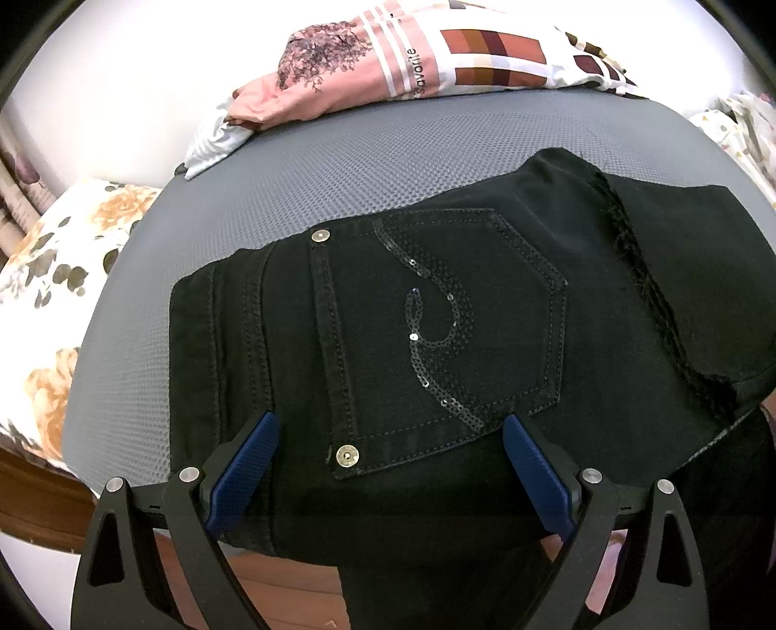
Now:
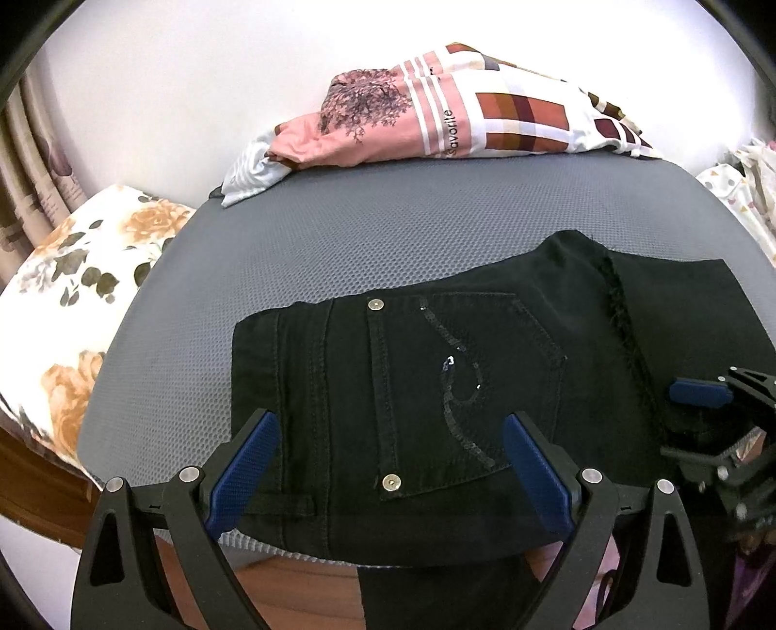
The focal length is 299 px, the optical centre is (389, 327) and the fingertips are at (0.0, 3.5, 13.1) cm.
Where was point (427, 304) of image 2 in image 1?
[382, 225]
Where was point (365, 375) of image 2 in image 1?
[309, 317]
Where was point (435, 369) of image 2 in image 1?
[397, 303]
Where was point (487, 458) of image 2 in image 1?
[473, 418]
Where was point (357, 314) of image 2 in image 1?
[298, 249]
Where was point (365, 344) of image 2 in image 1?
[307, 280]
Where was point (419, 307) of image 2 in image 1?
[372, 230]
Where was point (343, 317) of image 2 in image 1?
[282, 254]
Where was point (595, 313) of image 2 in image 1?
[596, 233]
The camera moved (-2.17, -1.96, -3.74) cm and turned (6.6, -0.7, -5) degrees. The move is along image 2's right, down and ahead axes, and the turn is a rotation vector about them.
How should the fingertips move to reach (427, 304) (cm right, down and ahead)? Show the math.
Match in image 1: (382, 225)
Lens distortion: small
Corrected for the turn = (382, 225) rotated by (-6.6, 0.7, 5) degrees = (393, 262)
Shift in y = 262 - 304 = -42 px
Pixels from centre = 262 - 327 = -65 px
Depth = (focal length · move down - pixels from centre · move ahead) / shift = (299 · (-1.96) - (-65) · (-3.74)) / (-42) = (-586.04 - 243.1) / (-42) = -829.14 / (-42) = 19.7 cm
Right of the camera = (x - centre x) · depth / focal length = (427 - 389) · 19.7 / 299 = 2.5 cm
Down from the camera = (y - centre y) · depth / focal length = (304 - 327) · 19.7 / 299 = -1.5 cm
From the fingertips = (right, down, depth) - fingertips = (2.5, -1.5, 19.7) - (0.0, 3.5, 13.1) = (2.5, -5.0, 6.6) cm
Between the fingers? no
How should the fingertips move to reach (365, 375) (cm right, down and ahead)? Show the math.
Match in image 1: (309, 317)
Lens distortion: small
Corrected for the turn = (309, 317) rotated by (-6.6, 0.7, 5) degrees = (312, 345)
Shift in x = 312 - 365 = -53 px
Pixels from centre = 312 - 389 = -77 px
Depth = (focal length · move right - pixels from centre · move ahead) / shift = (299 · (-2.17) - (-77) · (-3.74)) / (-53) = (-648.83 - 287.98) / (-53) = -936.81 / (-53) = 17.7 cm
Right of the camera = (x - centre x) · depth / focal length = (365 - 389) · 17.7 / 299 = -1.4 cm
Down from the camera = (y - centre y) · depth / focal length = (375 - 327) · 17.7 / 299 = 2.8 cm
From the fingertips = (right, down, depth) - fingertips = (-1.4, 2.8, 17.7) - (0.0, 3.5, 13.1) = (-1.4, -0.7, 4.6) cm
Between the fingers? no
